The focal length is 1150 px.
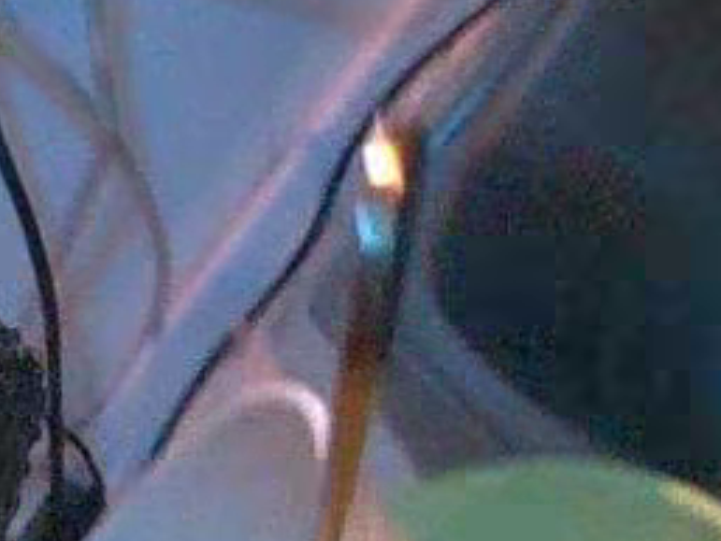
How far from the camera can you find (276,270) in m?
0.549

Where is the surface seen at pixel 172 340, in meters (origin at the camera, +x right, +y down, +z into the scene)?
(-0.093, 0.035, 0.554)

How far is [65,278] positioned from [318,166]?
13.3 cm

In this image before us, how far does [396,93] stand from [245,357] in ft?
0.475

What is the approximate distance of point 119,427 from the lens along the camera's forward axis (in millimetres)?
552

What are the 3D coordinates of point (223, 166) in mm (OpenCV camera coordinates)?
(-68, -50, 550)

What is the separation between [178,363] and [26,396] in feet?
1.489

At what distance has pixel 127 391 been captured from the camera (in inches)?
21.85

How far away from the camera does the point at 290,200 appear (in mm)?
552

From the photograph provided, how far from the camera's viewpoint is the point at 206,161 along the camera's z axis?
0.547m

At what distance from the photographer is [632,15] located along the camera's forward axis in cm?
47.6

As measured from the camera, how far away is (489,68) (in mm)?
496

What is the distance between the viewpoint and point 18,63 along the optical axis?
20.22 inches

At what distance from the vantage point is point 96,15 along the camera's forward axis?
20.43 inches

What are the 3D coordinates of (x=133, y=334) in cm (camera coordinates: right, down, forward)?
(-11.3, 3.2, 55.6)

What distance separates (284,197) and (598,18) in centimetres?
17.0
